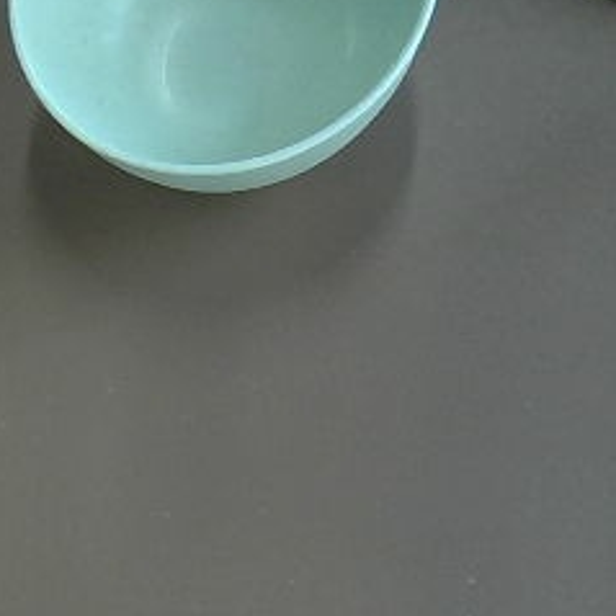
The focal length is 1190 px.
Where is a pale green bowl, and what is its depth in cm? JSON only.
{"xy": [220, 14], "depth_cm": 41.5}
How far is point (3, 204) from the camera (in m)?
0.43
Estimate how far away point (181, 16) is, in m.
0.42
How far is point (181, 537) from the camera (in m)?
0.40
